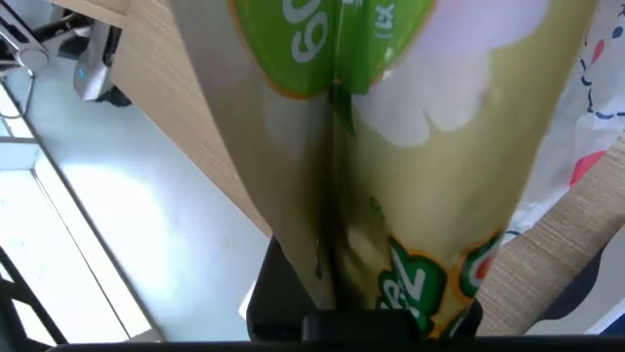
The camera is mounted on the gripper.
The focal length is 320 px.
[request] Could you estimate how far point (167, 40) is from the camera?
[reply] Point (167, 40) sits about 36 centimeters away.
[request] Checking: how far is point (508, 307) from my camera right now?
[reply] It's roughly 18 centimeters from the lens.
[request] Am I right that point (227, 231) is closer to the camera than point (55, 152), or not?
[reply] Yes
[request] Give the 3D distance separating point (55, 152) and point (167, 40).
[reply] Around 223 centimeters, point to point.
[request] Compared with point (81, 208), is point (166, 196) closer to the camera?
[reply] Yes
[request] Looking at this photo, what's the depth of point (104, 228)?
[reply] 174 centimeters, roughly.
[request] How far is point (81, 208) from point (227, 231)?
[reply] Straight line: 113 centimeters.
